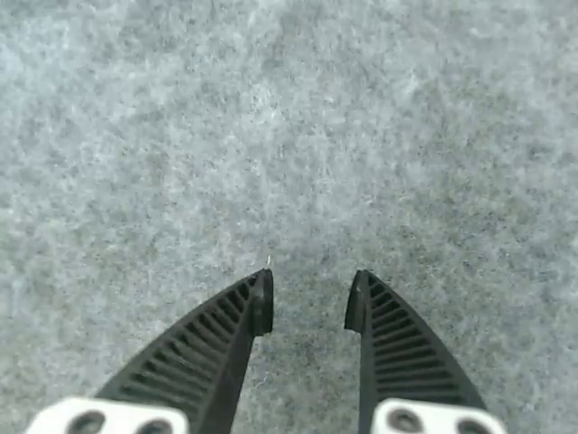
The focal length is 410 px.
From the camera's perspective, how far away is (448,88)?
0.149 metres

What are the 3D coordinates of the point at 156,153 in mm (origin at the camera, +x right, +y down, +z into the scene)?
(-47, -21, 136)

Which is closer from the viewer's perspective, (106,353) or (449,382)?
(449,382)

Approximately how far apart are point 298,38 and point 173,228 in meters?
0.079

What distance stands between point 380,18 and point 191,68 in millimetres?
71

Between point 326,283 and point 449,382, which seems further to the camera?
point 326,283

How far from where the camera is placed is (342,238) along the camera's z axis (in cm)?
14.0

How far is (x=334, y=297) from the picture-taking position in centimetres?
13.8

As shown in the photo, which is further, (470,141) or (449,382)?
(470,141)

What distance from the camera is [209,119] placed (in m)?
0.139

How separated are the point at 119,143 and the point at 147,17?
45 millimetres

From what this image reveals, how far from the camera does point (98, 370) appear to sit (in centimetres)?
12.8

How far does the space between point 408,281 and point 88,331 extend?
106mm

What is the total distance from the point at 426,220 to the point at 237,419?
92 mm

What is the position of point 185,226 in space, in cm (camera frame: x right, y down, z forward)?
(-3.7, 0.3, 13.5)

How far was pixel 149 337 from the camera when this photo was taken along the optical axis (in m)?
0.130

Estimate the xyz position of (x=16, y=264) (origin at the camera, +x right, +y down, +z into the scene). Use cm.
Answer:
(-8.8, 1.5, 12.8)

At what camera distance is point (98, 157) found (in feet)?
0.439

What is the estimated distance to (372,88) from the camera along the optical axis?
146mm

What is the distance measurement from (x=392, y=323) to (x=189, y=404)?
51 mm

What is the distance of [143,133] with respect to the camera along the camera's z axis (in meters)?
0.136
